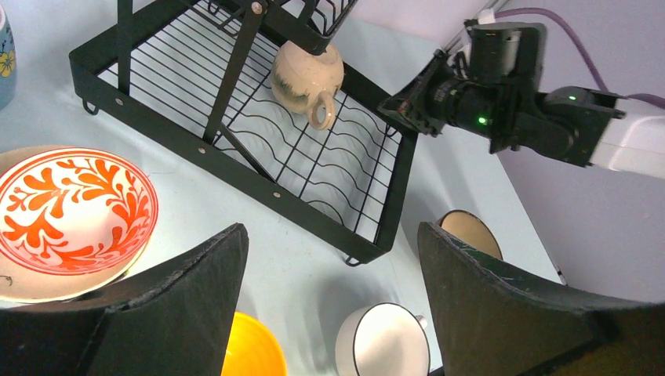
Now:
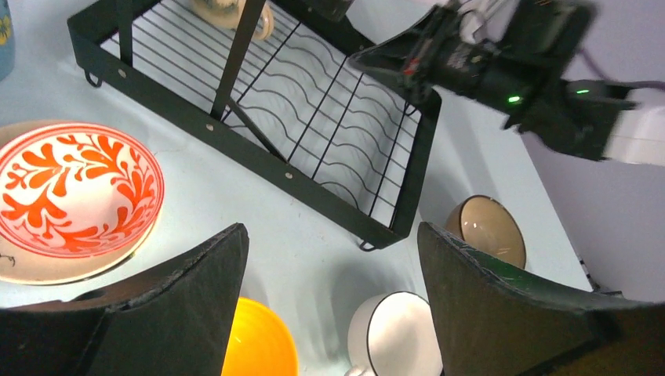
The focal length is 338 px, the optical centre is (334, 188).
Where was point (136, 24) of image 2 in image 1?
[133, 56]
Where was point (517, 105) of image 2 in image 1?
[486, 125]
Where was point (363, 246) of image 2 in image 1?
[349, 261]
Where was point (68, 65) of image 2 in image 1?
[66, 94]
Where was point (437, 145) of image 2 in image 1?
[417, 163]
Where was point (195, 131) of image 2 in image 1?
[187, 155]
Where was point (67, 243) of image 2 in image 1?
[63, 262]
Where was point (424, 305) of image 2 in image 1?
[408, 315]
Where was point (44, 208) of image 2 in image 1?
[42, 229]
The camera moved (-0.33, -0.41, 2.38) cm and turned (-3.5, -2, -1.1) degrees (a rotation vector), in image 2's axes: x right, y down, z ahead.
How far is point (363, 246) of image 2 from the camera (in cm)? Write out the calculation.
Same point in image 1: (349, 261)
Lens distortion: small
Corrected for the turn = (349, 261) rotated by (3.5, 2, 1.1) degrees = (359, 240)
Parallax in y = 240 - 246 = -6 px, too small to triangulate
Depth by eye ≈ 43.7 cm
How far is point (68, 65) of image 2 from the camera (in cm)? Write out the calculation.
Same point in image 1: (66, 94)
Lens distortion: small
Corrected for the turn = (66, 94) rotated by (3.5, 2, 1.1) degrees = (82, 69)
Parallax in x = 82 - 68 = 14 px
Pixels from centre = 82 - 334 = -252 px
Depth = (focal length × move right - pixels from centre × move ahead) / parallax = (338 × (-0.33) - (-252) × 2.38) / 14 = (-111.54 - (-599.76)) / 14 = 488.22 / 14 = 34.9 cm
